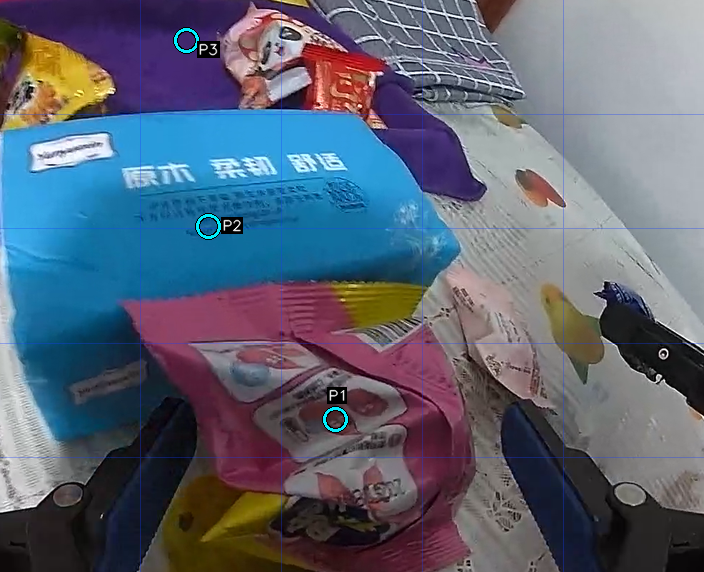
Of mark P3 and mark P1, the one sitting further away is mark P3.
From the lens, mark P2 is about 0.11 m away.
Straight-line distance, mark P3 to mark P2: 0.26 m.
